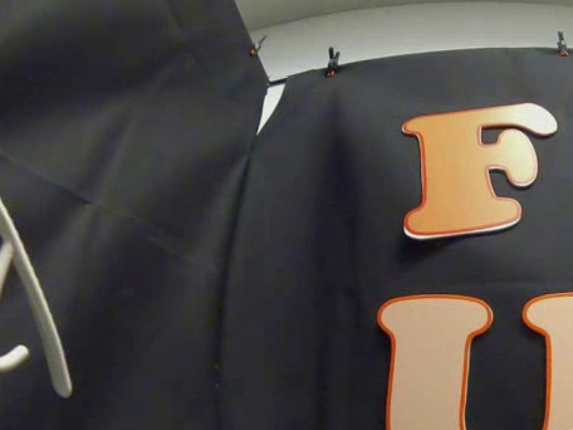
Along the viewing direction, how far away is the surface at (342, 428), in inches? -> Around 18 inches.
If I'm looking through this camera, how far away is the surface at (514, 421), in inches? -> Around 13 inches.
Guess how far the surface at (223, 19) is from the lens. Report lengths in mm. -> Around 780 millimetres.
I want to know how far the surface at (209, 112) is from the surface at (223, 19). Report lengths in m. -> Around 0.24 metres.
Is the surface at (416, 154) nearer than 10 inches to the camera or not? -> No.
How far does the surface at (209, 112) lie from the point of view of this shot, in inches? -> Around 32 inches.
